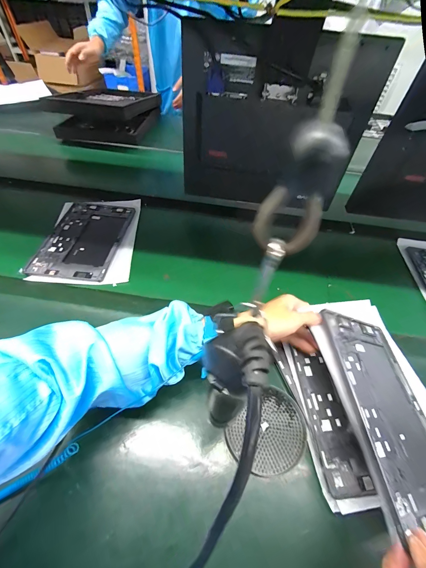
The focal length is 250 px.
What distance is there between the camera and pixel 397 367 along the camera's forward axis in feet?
1.339

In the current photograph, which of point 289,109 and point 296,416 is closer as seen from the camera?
point 296,416

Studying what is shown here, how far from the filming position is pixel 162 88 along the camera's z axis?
122.3 cm

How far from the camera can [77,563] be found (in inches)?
11.33

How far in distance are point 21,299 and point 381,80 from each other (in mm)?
779

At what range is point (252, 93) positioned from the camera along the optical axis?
1.564 feet

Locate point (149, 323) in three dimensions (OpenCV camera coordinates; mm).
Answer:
(-83, 52, 329)

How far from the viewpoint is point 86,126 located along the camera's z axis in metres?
0.935

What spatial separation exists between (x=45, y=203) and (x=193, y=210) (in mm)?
429

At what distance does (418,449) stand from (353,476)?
9.0cm

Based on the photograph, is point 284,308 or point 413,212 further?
point 413,212

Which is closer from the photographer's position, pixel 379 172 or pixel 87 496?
pixel 87 496

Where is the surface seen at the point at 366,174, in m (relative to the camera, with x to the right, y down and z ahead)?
(0.347, -0.248, 0.565)

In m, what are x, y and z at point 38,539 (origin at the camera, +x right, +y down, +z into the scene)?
(-0.209, 0.306, 0.300)

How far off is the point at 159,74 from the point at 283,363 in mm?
1377

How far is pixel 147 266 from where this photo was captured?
0.545 metres

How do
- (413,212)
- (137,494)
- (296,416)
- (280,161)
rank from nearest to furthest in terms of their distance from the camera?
(137,494) → (296,416) → (280,161) → (413,212)

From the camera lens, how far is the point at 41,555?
29.3 centimetres

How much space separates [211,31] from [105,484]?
27.71 inches

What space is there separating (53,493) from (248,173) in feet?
2.091

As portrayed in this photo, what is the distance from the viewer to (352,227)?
673 mm

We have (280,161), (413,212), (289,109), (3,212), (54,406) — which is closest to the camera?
(54,406)

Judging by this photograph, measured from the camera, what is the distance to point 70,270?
53.4 centimetres
